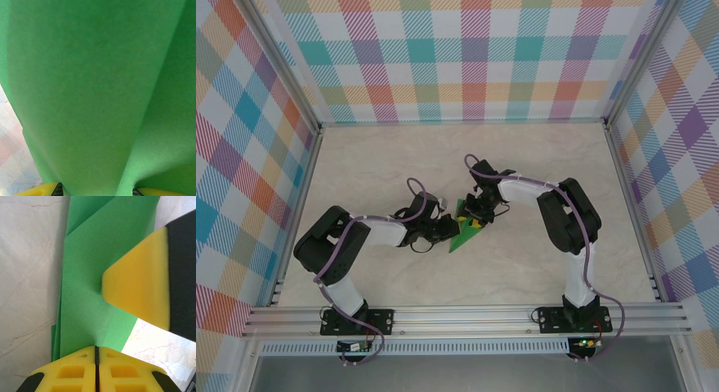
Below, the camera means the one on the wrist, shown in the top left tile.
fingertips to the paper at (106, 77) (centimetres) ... 5
